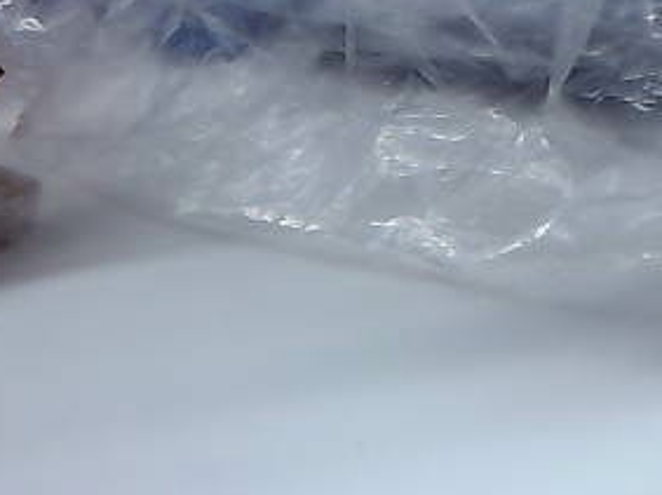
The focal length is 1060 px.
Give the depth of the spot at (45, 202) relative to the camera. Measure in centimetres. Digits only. 41.4
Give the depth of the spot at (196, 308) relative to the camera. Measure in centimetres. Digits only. 34.1
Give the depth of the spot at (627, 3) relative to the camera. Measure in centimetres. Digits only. 32.2
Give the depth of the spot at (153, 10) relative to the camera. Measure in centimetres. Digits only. 36.6
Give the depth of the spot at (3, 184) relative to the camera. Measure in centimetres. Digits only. 40.2
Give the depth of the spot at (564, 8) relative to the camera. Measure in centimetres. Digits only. 33.6
